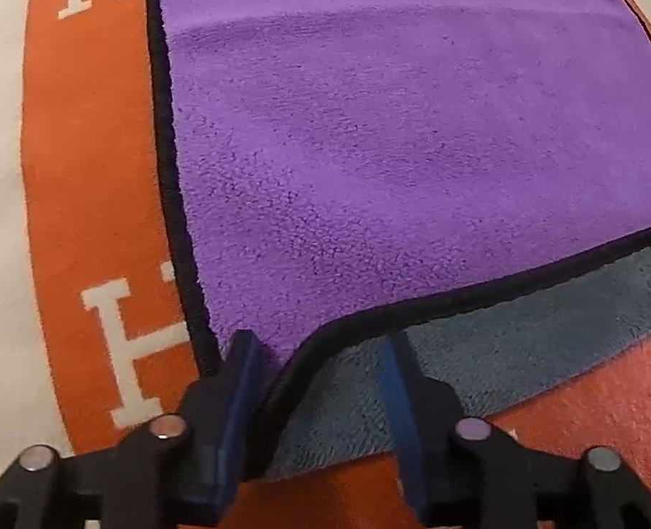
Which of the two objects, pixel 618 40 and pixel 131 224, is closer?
pixel 131 224

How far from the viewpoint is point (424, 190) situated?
0.490ft

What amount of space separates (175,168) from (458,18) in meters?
0.142

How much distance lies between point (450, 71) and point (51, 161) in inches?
6.32

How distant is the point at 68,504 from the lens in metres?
0.064

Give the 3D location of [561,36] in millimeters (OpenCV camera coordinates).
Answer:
(124, -116, 184)

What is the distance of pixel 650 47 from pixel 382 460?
28.1 centimetres

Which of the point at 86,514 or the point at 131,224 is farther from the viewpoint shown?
the point at 131,224

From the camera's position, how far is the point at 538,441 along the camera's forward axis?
0.138 meters

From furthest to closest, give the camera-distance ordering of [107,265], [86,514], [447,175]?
1. [447,175]
2. [107,265]
3. [86,514]

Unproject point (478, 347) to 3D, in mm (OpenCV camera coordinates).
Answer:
(49, 27, 136)

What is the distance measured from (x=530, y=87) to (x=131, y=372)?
0.193 meters

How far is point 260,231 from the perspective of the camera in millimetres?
138

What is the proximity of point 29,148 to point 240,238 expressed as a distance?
93 millimetres

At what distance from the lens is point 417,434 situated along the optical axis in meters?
0.081

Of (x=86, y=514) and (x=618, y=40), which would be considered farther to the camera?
(x=618, y=40)

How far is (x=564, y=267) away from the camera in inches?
5.57

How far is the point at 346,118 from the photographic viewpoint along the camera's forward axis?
0.152m

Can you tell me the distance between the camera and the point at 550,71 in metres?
0.175

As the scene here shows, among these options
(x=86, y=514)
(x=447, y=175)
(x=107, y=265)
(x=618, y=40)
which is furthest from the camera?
(x=618, y=40)

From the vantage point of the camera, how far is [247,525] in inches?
4.70

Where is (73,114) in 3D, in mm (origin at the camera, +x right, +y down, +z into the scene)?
(-96, -56, 143)

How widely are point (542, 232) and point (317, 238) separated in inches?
3.33
